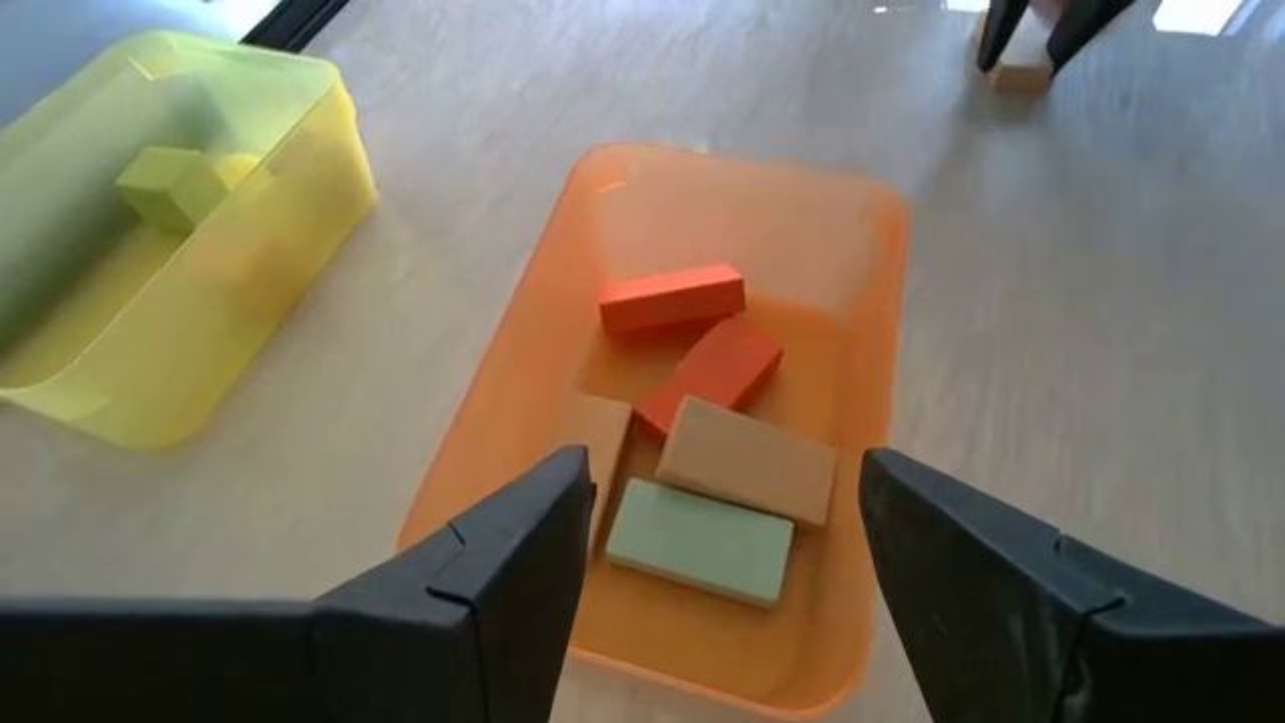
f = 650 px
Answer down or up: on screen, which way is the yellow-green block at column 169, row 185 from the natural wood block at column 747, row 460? Up.
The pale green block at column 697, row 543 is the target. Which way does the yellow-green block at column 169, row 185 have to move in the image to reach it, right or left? Right.
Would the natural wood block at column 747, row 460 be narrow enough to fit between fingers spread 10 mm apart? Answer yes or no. No.
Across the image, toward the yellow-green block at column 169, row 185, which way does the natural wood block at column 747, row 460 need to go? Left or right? Left.
